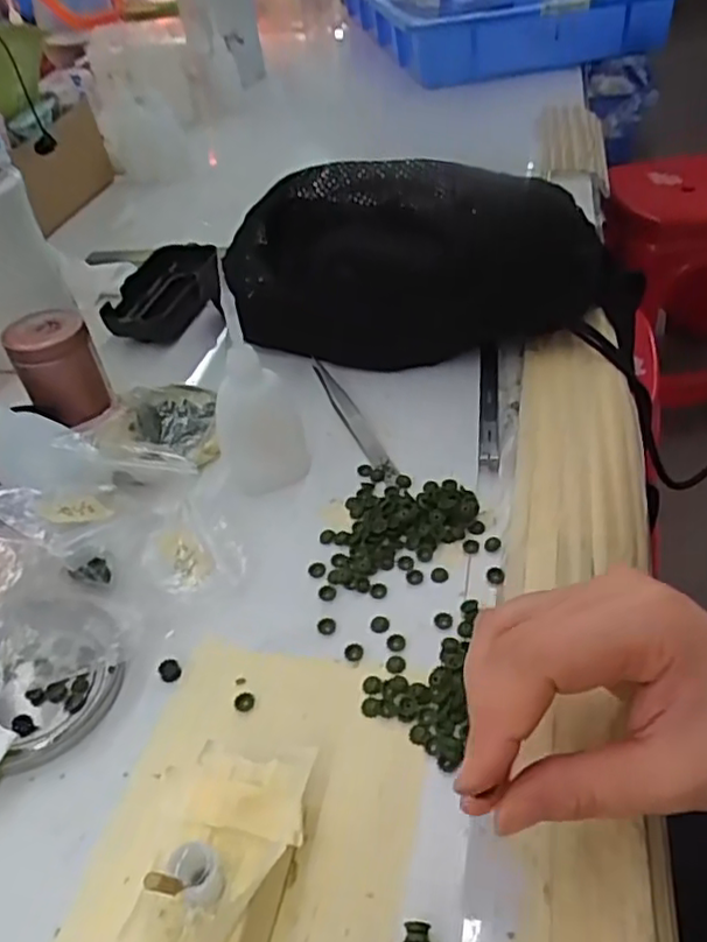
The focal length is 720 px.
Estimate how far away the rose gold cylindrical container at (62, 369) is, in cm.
42.5
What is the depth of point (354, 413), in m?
0.434
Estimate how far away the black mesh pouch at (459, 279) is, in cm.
45.7
